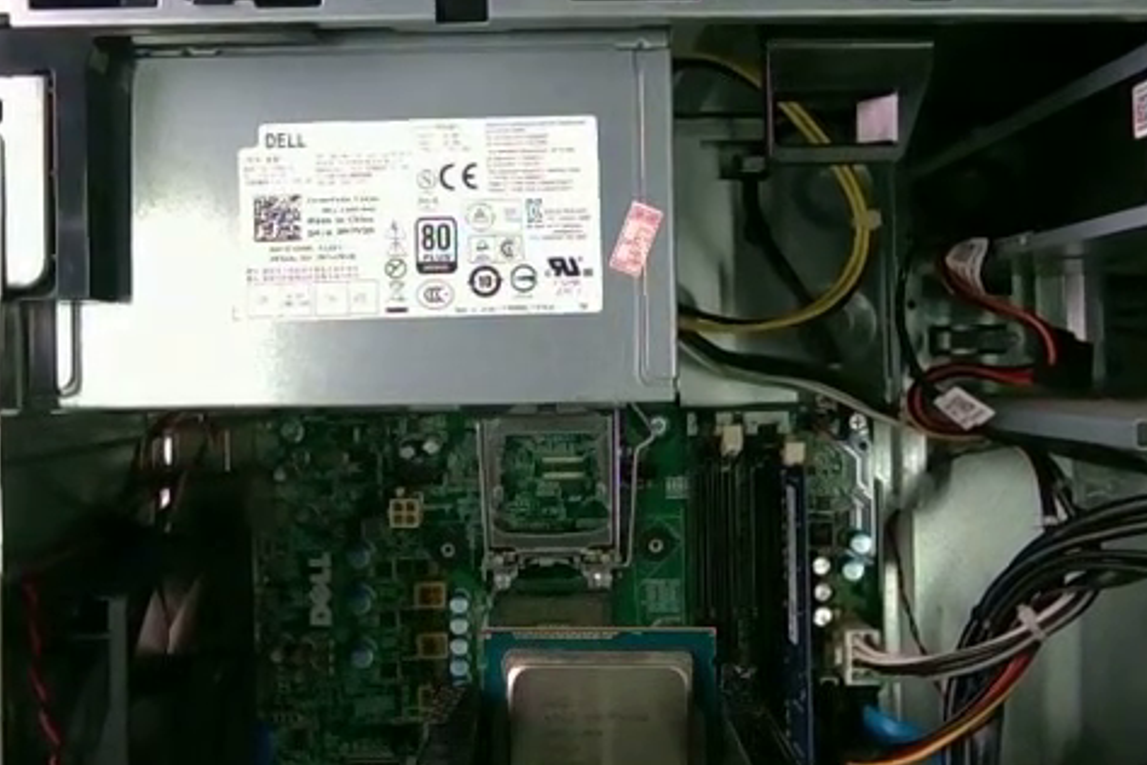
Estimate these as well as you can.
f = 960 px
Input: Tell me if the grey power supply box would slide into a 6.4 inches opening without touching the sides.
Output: Yes
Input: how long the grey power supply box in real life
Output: 4.5 inches
